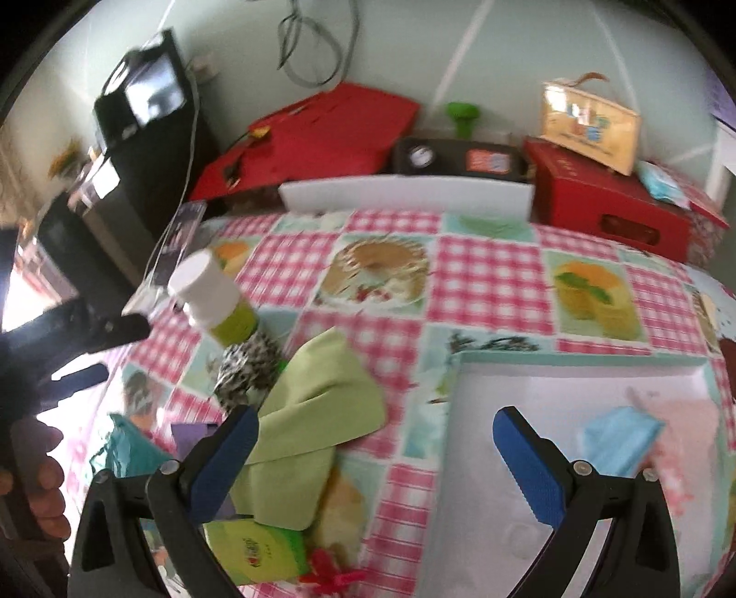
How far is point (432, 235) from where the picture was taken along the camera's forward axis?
1.044 ft

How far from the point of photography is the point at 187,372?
0.26 metres

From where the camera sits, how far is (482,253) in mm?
289

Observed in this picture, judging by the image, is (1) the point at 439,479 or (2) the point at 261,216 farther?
(2) the point at 261,216

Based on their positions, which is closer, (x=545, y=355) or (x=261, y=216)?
(x=545, y=355)

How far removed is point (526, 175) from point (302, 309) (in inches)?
14.02

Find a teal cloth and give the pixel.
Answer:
(129, 453)

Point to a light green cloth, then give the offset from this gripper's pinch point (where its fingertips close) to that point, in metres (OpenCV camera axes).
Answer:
[318, 405], offset (-0.039, 0.020, 0.058)

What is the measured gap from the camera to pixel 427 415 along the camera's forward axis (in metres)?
0.20

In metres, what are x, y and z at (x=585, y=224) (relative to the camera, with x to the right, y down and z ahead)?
(0.335, -0.157, 0.334)

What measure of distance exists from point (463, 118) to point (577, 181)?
28.8 cm

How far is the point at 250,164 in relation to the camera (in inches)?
18.98

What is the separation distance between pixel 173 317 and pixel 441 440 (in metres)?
0.36

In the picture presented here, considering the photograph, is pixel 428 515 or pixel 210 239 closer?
pixel 428 515

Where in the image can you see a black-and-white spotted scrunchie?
(249, 368)

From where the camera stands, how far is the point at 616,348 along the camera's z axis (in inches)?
7.60

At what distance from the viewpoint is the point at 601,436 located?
4.88 inches

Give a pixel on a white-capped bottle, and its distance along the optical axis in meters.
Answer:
[212, 295], 0.208 meters

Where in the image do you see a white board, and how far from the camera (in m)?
[405, 196], 0.384 m

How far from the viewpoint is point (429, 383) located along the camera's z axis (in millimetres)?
215

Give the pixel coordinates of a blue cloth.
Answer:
(617, 437)

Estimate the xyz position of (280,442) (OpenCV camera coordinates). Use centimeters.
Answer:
(-6.1, 7.8, 16.7)

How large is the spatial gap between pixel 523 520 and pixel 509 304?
189mm
